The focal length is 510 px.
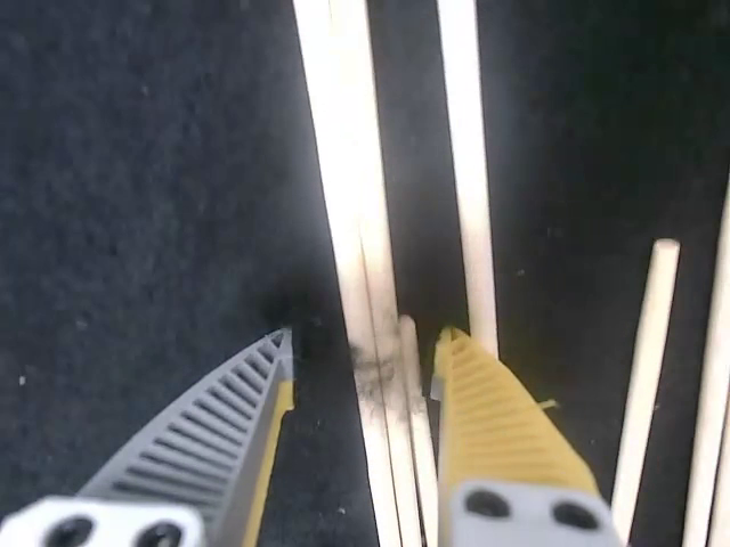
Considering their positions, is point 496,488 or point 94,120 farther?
point 94,120

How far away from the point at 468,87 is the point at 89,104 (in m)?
0.08

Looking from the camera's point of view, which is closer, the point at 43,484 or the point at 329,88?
the point at 329,88

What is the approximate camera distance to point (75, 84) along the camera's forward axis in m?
0.11

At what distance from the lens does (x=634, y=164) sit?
122mm

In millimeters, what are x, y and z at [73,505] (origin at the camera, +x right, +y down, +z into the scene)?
(-41, 33, 72)

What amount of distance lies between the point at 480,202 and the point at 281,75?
0.05 m

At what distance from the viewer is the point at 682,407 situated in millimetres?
152

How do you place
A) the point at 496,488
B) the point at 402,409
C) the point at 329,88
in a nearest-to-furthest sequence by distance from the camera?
the point at 496,488 → the point at 329,88 → the point at 402,409

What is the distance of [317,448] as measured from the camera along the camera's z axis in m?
0.15

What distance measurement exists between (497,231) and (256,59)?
68 millimetres

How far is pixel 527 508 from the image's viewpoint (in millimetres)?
75

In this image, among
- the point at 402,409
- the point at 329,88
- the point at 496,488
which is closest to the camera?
the point at 496,488

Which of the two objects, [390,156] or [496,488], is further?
[390,156]

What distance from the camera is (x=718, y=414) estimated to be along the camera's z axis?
150mm

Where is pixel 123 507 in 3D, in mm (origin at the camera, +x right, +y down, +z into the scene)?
(-33, 33, 72)

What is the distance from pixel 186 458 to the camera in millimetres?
87

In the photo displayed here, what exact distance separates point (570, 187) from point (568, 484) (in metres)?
0.07

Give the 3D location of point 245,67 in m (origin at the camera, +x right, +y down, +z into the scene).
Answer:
(-0.025, -0.044, 0.111)

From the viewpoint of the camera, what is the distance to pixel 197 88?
11.2 cm

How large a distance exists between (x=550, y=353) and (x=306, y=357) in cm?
6.7

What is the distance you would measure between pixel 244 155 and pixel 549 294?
0.08 meters

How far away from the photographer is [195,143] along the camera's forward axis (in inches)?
4.59
